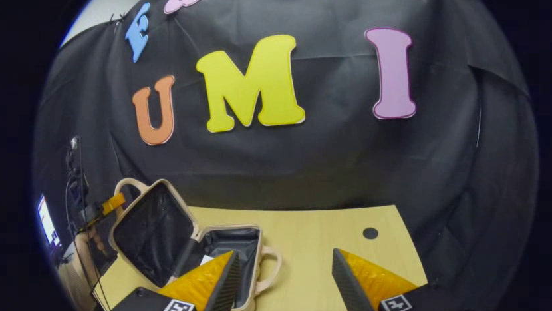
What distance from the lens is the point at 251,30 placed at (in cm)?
62.6

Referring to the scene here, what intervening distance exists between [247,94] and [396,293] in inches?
28.09

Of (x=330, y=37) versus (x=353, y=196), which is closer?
(x=330, y=37)

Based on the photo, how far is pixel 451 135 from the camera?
0.64 m

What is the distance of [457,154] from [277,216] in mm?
791

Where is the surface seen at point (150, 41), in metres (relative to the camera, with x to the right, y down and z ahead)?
(-0.528, -0.579, 0.704)

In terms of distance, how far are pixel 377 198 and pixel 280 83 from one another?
1.913ft

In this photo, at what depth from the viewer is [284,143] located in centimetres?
72.8

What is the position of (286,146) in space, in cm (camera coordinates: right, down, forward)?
(3.5, -3.7, 73.0)

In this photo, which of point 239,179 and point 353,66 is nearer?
point 353,66

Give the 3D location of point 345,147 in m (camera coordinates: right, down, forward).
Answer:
(0.228, -0.035, 0.697)

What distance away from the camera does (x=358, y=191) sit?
0.76m

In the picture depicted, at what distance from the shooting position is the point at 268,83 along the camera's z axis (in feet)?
2.21

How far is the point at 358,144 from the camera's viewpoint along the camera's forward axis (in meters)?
0.69

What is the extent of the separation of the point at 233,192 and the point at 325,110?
48.8 centimetres

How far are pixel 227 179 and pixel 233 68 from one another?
460 mm

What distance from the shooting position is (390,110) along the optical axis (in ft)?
2.04

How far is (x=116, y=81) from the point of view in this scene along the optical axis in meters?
0.79

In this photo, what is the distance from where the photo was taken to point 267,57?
64.3cm

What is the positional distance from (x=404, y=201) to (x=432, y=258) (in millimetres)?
567
